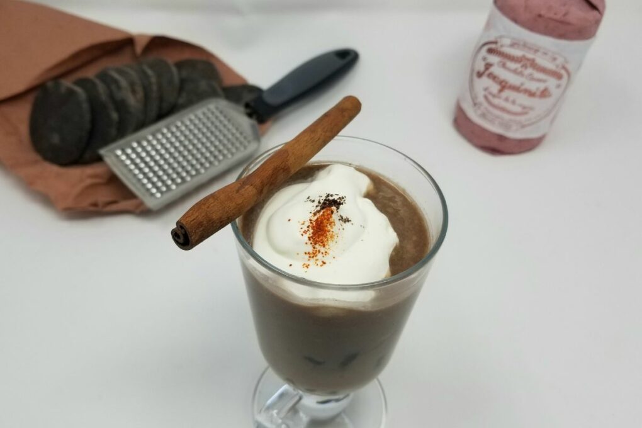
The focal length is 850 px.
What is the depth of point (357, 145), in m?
0.39
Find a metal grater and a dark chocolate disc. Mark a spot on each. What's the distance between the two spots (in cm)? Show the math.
Metal grater: at (182, 151), depth ≈ 51.6 cm
Dark chocolate disc: at (60, 122), depth ≈ 51.0 cm
Offset in the image plane ≈ 7.4 cm
Depth offset = 51.6 - 51.0 = 0.6 cm
Distance = sqrt(offset in the image plane^2 + depth offset^2) = sqrt(7.4^2 + 0.6^2) = 7.4 cm
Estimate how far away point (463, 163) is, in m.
0.55
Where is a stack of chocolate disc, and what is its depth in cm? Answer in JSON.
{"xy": [119, 104], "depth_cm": 52.6}
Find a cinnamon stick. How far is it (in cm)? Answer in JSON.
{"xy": [261, 177], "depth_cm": 34.7}
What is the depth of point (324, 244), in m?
0.35
